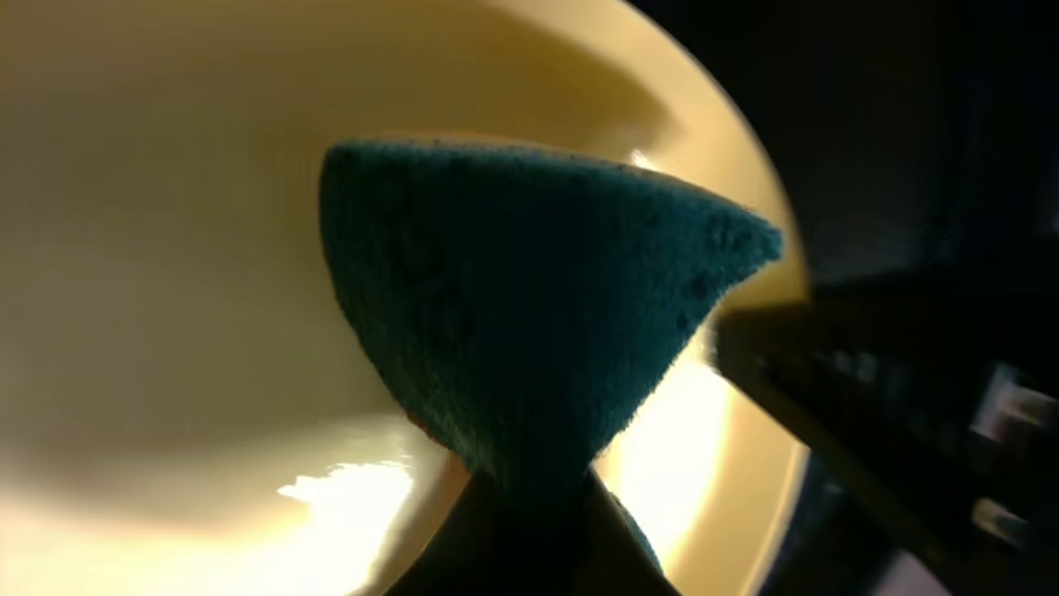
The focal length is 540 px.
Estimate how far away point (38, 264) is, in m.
0.083
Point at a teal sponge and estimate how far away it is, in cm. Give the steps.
Location: (535, 265)
Edges: (382, 141), (657, 379)
Apparent size = √((657 - 382)² + (379 - 141)²) = 364 px
True size ≈ 5.4 cm
Depth = focal length × true size / apparent size = 540 × 5.4 / 364 = 8.0 cm
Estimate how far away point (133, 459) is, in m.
0.097
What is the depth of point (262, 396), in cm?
10.2
